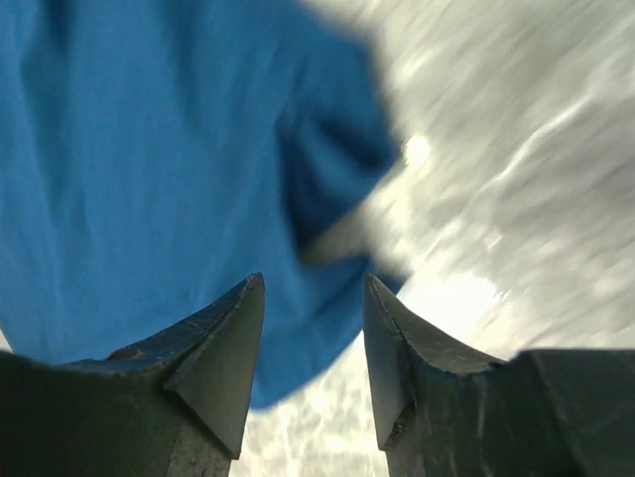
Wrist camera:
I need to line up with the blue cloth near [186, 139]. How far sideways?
left 96 mm
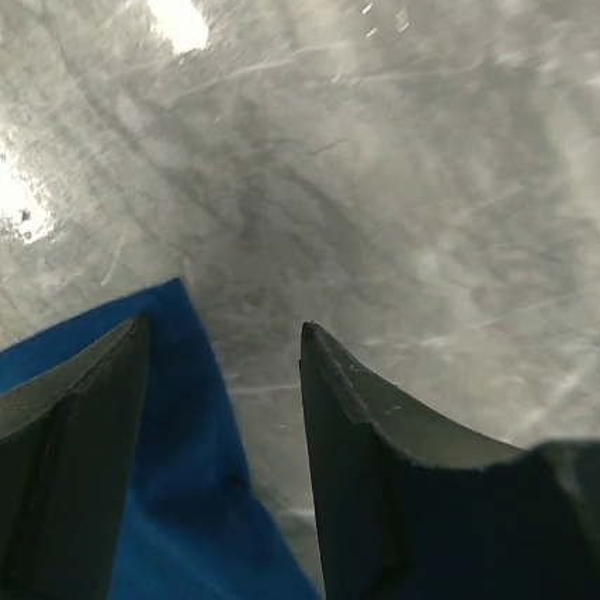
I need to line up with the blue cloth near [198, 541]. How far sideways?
left 9 mm
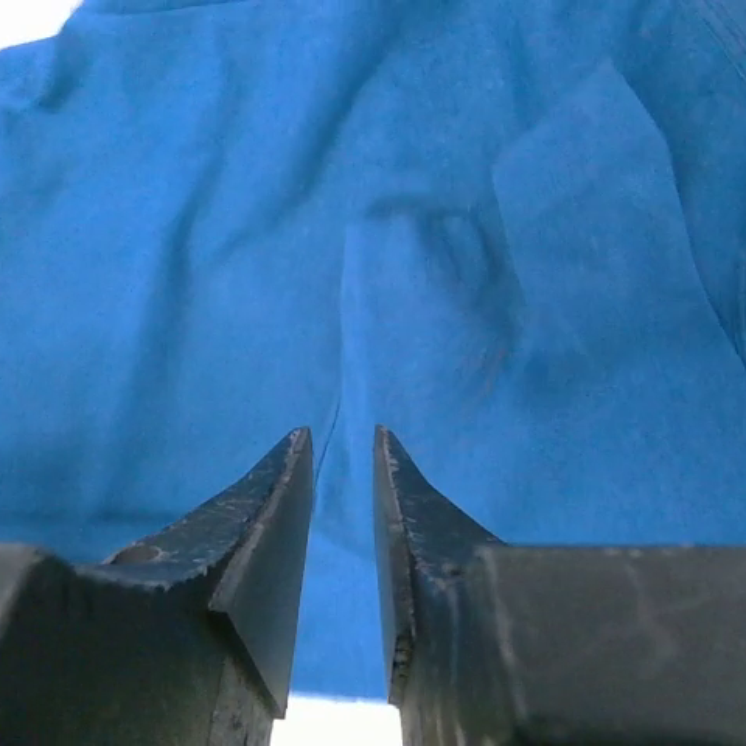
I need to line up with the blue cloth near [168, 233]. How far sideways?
left 77 mm
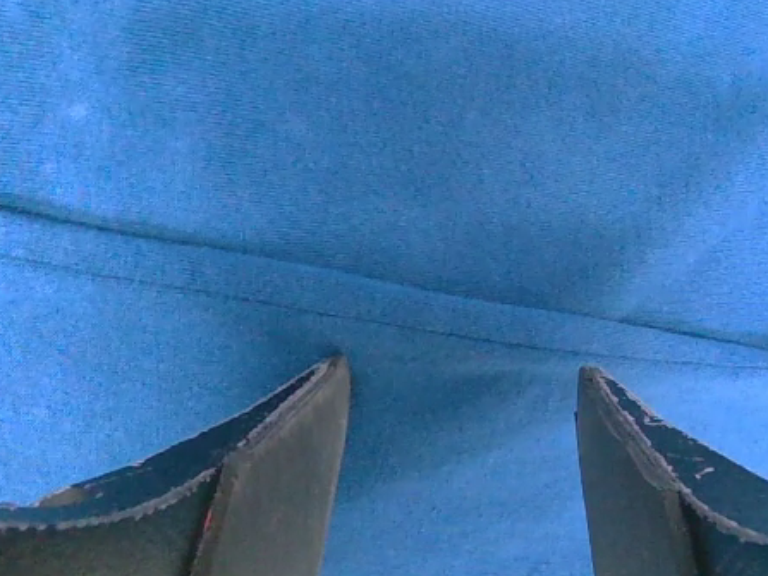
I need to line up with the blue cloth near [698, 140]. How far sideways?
right 58 mm
